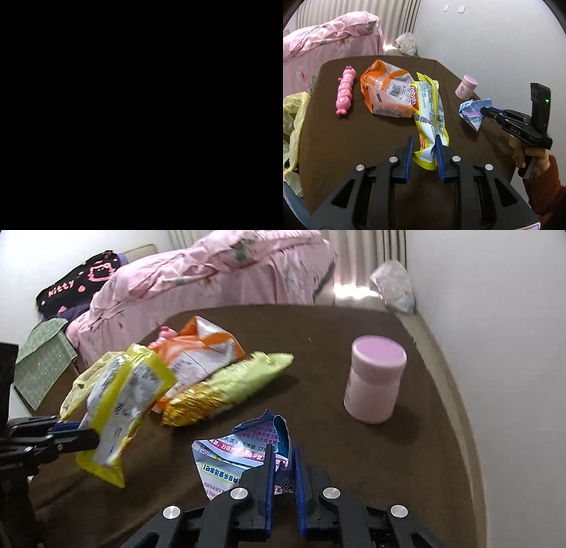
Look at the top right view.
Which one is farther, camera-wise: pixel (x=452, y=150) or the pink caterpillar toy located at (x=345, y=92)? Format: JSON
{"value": "pink caterpillar toy located at (x=345, y=92)"}
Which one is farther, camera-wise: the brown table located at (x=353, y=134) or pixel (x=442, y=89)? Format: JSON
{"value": "pixel (x=442, y=89)"}
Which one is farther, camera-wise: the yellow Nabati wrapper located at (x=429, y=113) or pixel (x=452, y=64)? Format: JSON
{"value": "pixel (x=452, y=64)"}
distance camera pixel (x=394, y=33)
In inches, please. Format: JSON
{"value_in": 66.5}
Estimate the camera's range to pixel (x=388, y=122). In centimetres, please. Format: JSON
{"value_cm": 18.8}
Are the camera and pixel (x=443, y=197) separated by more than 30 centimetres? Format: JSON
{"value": false}
